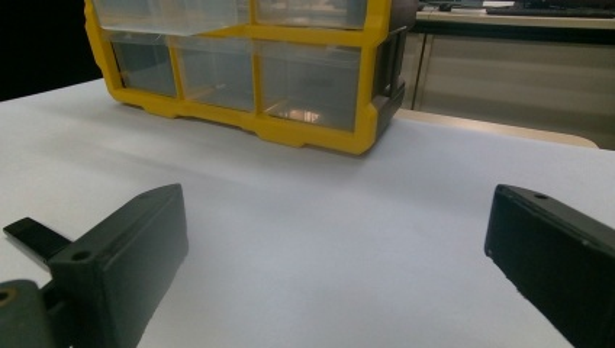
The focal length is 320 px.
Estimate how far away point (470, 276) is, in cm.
19.2
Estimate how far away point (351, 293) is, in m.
0.181
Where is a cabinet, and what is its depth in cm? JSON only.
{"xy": [247, 65], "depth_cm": 34.2}
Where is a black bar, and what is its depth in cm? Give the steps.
Pixel: (34, 237)
Endpoints: (28, 246), (44, 226)
Span in pixels = √((44 − 28)² + (246 − 226)²) = 26 px
Real span ≈ 1.6 cm
Distance from the camera = focal length × real span ÷ span in pixels = 320 × 1.6 ÷ 26 = 19.7 cm
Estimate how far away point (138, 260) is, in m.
0.067
